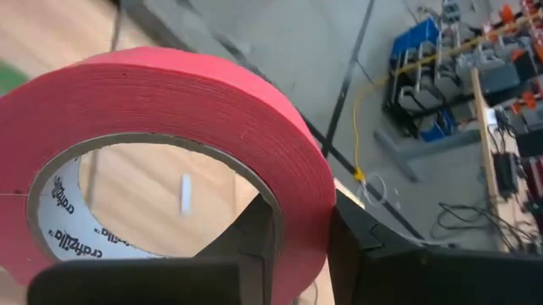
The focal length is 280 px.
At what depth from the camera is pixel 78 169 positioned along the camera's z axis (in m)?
0.106

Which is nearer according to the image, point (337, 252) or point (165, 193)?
point (337, 252)

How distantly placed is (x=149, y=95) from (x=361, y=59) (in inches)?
114.08

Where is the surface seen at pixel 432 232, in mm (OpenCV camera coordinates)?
(1570, 747, 2623)

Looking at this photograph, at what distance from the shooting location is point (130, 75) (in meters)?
0.069

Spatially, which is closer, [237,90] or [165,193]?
[237,90]

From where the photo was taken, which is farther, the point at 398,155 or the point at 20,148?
the point at 398,155

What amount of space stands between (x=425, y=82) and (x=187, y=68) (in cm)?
279.3

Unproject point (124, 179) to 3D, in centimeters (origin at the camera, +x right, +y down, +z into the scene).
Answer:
(-13.4, 2.3, 25.4)

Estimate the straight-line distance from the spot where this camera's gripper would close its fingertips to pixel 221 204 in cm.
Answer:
21.5

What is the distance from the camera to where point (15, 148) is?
0.076 m

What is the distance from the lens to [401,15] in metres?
3.843

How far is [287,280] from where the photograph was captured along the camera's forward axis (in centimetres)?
10.3

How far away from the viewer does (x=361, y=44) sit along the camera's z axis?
276.1 cm

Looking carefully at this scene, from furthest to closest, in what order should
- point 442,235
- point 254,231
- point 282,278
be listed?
1. point 442,235
2. point 282,278
3. point 254,231

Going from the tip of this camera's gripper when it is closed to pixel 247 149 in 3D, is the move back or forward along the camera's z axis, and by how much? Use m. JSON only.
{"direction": "back", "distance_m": 0.030}

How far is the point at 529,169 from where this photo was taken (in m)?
3.744

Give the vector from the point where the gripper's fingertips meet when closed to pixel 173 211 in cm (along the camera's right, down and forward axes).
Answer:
(-10.6, 3.8, 16.6)

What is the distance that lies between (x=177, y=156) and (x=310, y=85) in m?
1.825

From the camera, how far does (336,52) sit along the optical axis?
7.860 ft

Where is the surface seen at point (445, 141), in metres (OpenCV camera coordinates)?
(1.448, -0.114, 2.244)

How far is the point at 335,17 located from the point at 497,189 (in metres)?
1.961

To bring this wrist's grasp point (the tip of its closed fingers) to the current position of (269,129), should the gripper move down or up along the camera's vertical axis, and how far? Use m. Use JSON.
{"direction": "up", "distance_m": 0.026}

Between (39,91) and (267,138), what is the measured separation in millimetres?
60

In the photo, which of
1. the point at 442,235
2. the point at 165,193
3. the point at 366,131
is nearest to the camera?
the point at 165,193

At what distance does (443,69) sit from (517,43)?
474 millimetres

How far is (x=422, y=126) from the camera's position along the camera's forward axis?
2.744 metres
